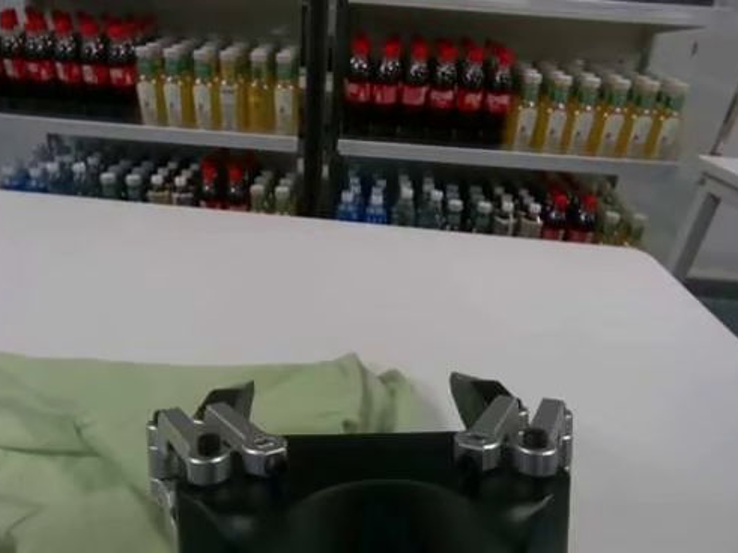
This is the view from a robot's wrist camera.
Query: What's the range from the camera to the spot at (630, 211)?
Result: The camera is 1438mm from the spot at (630, 211).
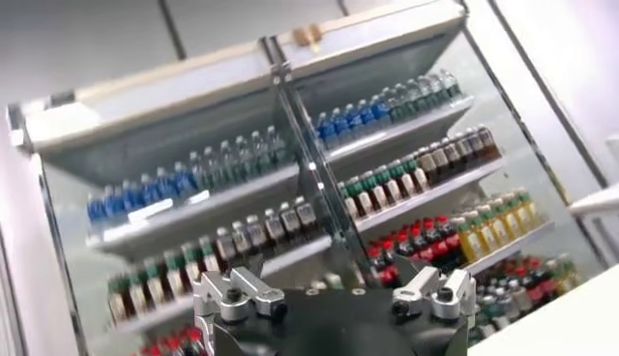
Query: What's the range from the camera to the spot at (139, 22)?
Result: The camera is 2217mm from the spot at (139, 22).
